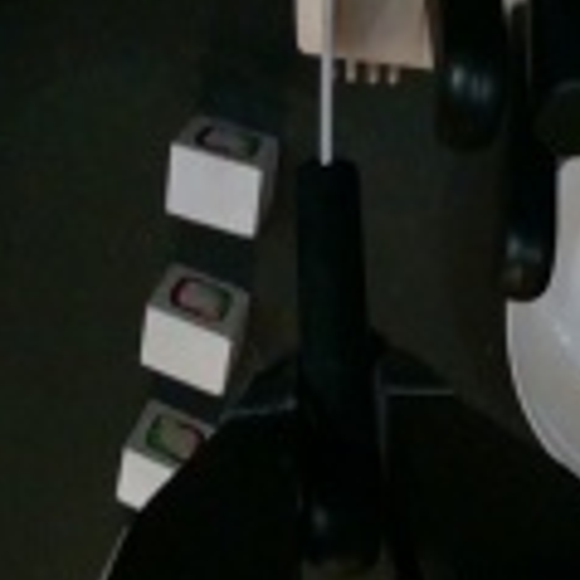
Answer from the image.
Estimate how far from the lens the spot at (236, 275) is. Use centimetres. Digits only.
34.6
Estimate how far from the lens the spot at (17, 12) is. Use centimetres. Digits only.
33.4
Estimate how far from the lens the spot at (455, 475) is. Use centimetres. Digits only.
9.1
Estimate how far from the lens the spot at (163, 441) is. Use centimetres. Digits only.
35.1
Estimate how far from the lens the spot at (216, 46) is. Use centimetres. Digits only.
32.0
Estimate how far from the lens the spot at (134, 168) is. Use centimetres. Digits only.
34.2
